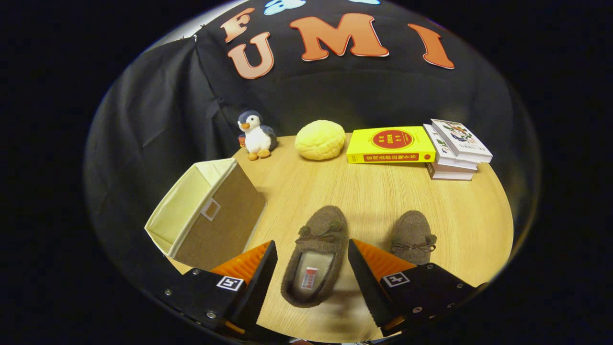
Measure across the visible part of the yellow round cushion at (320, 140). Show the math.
Real size ≈ 15.7 cm
Opposite edges: (295, 140), (345, 140)
Size in pixels = 345 - 295 = 50 px
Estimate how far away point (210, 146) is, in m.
0.883
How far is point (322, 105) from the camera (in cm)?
63.8
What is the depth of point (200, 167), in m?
0.354
